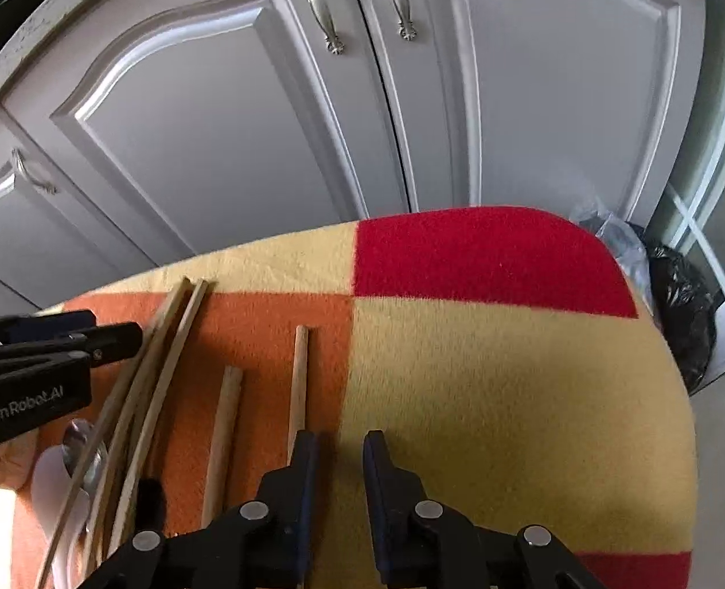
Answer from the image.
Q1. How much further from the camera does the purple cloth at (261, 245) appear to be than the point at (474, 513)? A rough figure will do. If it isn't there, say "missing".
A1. missing

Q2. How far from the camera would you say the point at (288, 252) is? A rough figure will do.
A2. ~18 centimeters

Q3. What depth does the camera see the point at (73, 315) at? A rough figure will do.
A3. ~15 centimeters

